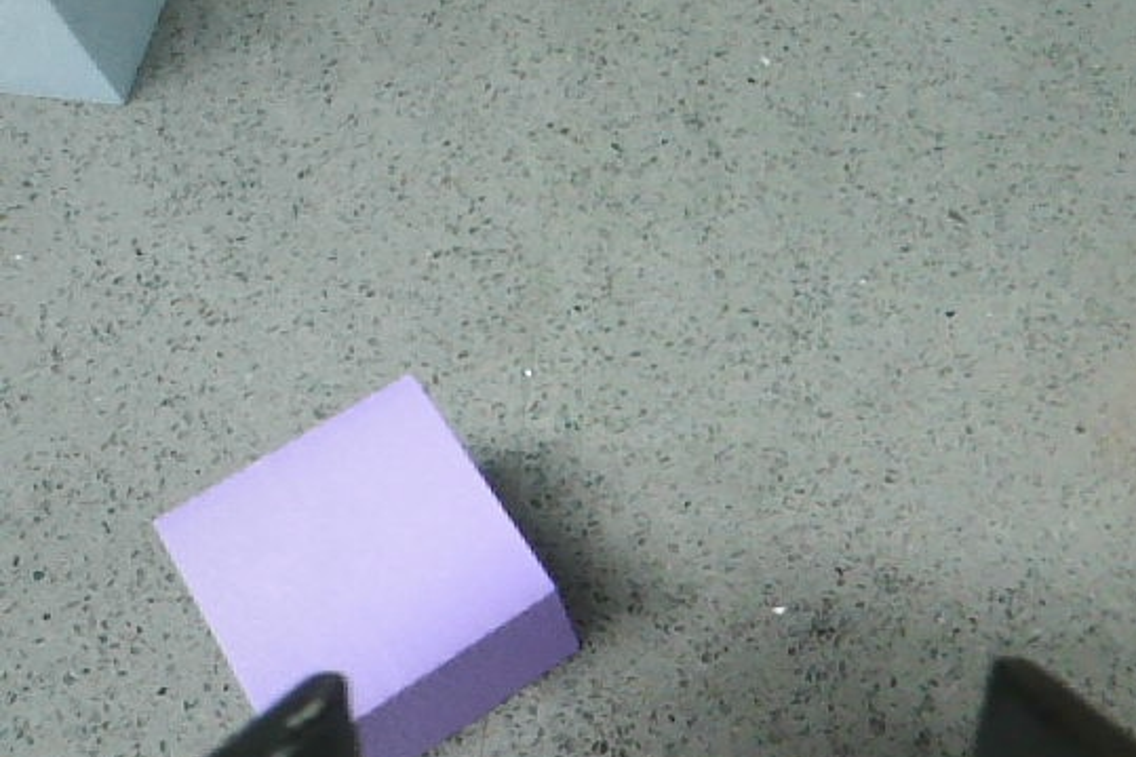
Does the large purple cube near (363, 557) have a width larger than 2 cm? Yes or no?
Yes.
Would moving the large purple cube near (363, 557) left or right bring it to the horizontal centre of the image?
right
